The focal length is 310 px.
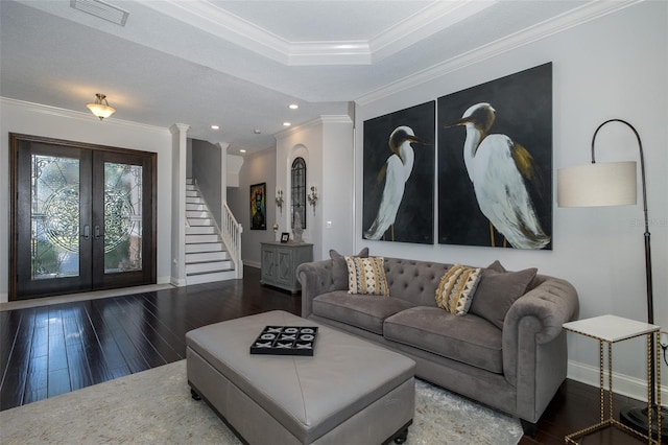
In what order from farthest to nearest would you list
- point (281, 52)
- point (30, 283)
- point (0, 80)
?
point (30, 283)
point (0, 80)
point (281, 52)

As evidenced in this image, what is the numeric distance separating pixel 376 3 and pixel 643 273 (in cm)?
306

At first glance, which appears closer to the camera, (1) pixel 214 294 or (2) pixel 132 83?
(2) pixel 132 83

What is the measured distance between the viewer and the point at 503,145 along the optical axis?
3014 millimetres

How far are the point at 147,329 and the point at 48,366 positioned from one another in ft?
3.32

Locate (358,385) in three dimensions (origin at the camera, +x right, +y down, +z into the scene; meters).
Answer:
(0.12, 0.82, 1.57)

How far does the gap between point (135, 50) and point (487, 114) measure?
12.2ft

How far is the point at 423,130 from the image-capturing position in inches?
145

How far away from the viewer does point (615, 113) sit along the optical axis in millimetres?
2461

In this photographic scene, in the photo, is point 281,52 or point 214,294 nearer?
point 281,52

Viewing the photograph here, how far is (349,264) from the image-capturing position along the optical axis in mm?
3605

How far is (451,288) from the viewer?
2.80 metres

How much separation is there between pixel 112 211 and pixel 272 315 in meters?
4.88

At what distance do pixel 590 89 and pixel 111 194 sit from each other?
7.01 m

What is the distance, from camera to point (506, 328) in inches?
79.7

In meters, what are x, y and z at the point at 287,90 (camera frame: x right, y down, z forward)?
(-0.64, -1.81, 4.30)

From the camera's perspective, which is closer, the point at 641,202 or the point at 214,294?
the point at 641,202

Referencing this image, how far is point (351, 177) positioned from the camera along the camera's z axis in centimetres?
582

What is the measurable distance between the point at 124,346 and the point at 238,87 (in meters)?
3.40

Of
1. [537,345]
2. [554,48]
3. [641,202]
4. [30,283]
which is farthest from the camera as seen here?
[30,283]

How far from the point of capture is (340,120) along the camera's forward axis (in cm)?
572

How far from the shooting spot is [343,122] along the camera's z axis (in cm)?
574

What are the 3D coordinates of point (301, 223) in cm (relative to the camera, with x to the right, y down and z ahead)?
(-66, 1, 631)
